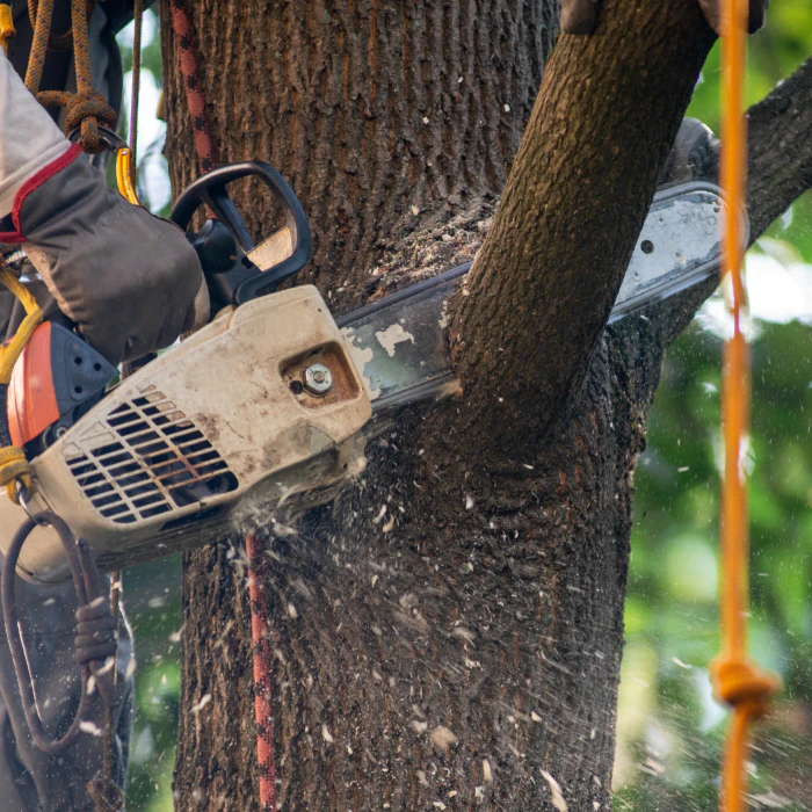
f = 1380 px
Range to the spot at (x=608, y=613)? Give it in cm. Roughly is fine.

102 centimeters.

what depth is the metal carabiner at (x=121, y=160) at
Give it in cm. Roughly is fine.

110 centimeters.

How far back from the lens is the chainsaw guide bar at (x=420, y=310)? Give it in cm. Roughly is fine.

103 centimeters.

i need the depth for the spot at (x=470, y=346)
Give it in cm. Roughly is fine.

97 centimeters.

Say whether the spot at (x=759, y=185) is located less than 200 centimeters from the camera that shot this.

Yes.

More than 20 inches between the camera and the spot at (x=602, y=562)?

Yes.

